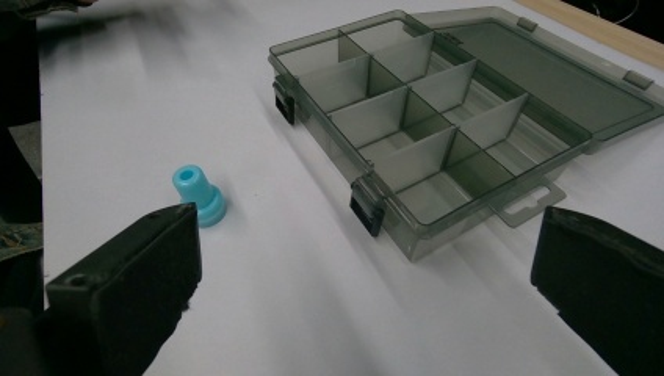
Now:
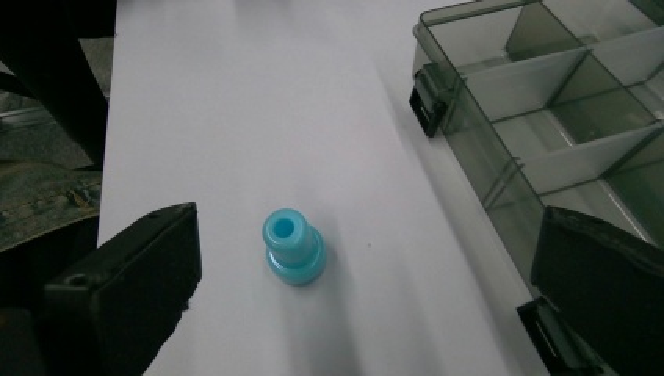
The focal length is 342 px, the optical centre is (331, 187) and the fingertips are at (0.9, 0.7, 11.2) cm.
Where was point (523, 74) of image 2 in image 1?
[338, 73]
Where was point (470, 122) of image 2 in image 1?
[310, 109]
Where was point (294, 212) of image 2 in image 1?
[194, 166]
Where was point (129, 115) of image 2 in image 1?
[62, 146]
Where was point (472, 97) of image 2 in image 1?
[305, 92]
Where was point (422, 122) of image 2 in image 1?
[285, 116]
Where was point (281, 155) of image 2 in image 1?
[189, 152]
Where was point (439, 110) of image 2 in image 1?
[289, 102]
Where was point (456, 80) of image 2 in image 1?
[294, 82]
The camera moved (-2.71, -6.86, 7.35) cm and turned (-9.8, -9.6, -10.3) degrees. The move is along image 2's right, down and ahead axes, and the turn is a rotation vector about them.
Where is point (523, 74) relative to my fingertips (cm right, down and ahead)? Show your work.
In image 1: (338, 73)
Lens distortion: small
With the camera's turn undone = (338, 73) rotated by (9.8, 9.6, 10.3) degrees = (427, 9)
Shift in x = 427 - 523 = -96 px
Pixels from centre = 427 - 331 = 96 px
Depth = (focal length · move right - pixels from centre · move ahead) / shift = (342 · (-2.71) - 96 · 7.35) / (-96) = (-926.82 - 705.6) / (-96) = -1632.42 / (-96) = 17.0 cm
Right of the camera ≈ 9.7 cm
Down from the camera ≈ -5.7 cm
Offset = (right, down, depth) - fingertips = (9.7, -5.7, 17.0) - (0.9, 0.7, 11.2) = (8.8, -6.4, 5.8) cm
Between the fingers? no
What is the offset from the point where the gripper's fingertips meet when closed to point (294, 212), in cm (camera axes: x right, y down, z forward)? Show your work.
In image 1: (194, 166)
Lens distortion: small
With the camera's turn undone = (194, 166) rotated by (9.8, 9.6, 10.3) degrees = (265, 90)
Shift in y = 90 - 212 = -122 px
Pixels from centre = 90 - 187 = -97 px
Depth = (focal length · move down - pixels from centre · move ahead) / shift = (342 · (-6.86) - (-97) · 7.35) / (-122) = (-2346.12 - (-712.95)) / (-122) = -1633.17 / (-122) = 13.4 cm
Right of the camera = (x - centre x) · depth / focal length = (294 - 331) · 13.4 / 342 = -1.4 cm
Down from the camera = (y - centre y) · depth / focal length = (212 - 187) · 13.4 / 342 = 1.0 cm
Offset = (right, down, depth) - fingertips = (-1.4, 1.0, 13.4) - (0.9, 0.7, 11.2) = (-2.3, 0.3, 2.2) cm
Between the fingers? no
